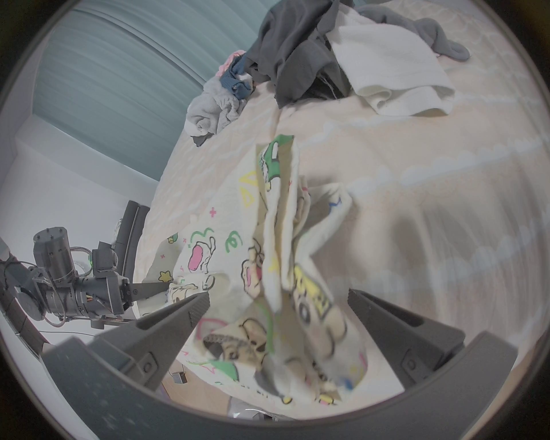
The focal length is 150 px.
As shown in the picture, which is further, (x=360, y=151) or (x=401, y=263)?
(x=360, y=151)

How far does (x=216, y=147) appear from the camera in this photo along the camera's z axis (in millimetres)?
318

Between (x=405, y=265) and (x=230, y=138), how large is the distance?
353 millimetres

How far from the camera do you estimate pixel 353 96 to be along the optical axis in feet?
0.435

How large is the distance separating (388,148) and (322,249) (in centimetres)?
10.7

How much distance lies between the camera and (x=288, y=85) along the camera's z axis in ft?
0.515

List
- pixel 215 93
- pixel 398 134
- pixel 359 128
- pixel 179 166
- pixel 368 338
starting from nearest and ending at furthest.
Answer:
1. pixel 368 338
2. pixel 398 134
3. pixel 359 128
4. pixel 215 93
5. pixel 179 166

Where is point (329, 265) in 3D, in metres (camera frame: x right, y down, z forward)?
(0.042, 0.034, 0.106)

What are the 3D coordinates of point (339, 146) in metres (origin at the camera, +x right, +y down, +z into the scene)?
(0.064, -0.072, 0.130)

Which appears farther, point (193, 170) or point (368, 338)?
point (193, 170)

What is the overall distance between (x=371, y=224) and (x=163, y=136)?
2138 mm

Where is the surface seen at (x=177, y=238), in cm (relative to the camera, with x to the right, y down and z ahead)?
(-16.2, 3.0, 21.9)

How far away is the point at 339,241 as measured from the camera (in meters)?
0.108

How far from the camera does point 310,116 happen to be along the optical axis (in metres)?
0.164

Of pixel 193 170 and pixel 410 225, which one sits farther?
pixel 193 170

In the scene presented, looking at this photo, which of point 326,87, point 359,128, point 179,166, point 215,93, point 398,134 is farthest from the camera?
point 179,166

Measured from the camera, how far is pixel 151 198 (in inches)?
69.98

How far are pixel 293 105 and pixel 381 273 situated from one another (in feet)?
0.804

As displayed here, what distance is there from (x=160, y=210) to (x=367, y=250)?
617mm

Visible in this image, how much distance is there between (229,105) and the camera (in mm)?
304

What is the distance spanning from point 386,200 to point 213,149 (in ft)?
1.223

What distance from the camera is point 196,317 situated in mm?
73

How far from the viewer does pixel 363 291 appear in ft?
0.249
